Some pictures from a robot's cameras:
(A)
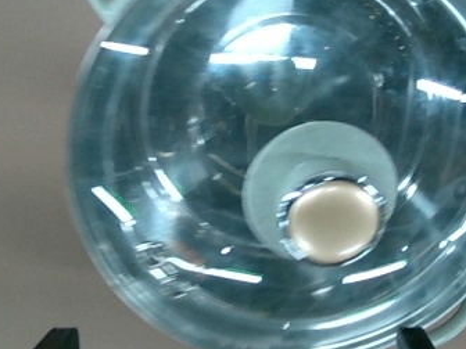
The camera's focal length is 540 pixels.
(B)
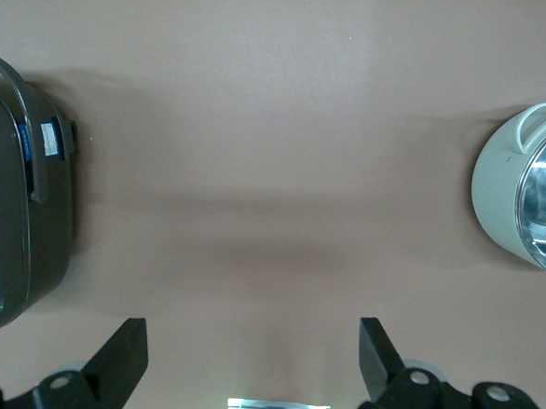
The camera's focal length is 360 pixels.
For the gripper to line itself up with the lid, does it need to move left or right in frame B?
left
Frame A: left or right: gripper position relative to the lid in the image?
left
